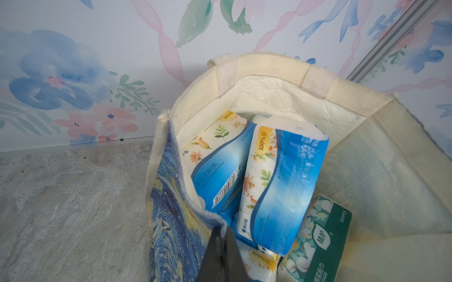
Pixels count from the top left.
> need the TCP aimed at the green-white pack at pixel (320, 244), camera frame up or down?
down
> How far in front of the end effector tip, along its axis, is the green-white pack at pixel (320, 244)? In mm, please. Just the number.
74
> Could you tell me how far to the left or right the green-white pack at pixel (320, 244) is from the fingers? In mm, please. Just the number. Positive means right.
136
